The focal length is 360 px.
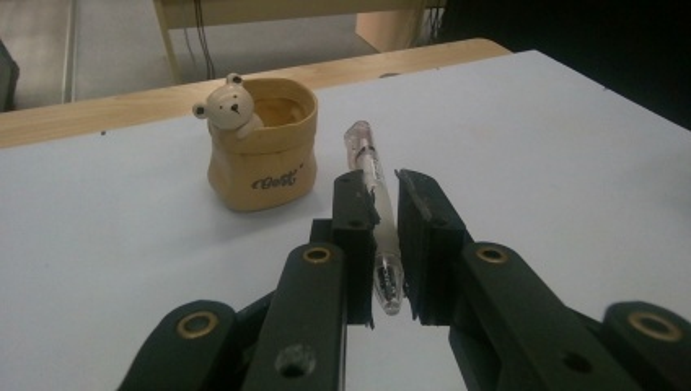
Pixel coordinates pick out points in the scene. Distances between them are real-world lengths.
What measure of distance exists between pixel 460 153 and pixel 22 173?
1.263 feet

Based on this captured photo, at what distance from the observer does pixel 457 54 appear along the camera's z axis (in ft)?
1.857

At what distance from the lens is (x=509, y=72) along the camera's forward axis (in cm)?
49.1

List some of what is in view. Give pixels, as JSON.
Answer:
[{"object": "clear pen", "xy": [382, 206]}]

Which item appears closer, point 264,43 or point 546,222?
point 546,222

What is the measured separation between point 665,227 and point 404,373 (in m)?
0.273

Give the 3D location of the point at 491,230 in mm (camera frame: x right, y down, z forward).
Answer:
(117, 28, 283)

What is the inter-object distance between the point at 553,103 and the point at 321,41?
180.9 centimetres

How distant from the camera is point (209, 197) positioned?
28.5 cm

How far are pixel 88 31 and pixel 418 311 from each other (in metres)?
2.617

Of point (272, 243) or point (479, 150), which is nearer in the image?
point (272, 243)

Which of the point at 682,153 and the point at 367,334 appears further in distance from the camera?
the point at 682,153

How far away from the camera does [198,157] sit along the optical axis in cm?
31.8

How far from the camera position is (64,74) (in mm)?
1661

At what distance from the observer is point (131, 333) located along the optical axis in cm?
20.6

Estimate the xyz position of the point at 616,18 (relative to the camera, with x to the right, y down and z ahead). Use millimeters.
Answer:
(669, -437, 866)

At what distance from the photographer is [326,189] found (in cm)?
30.1

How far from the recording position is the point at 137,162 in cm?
30.8
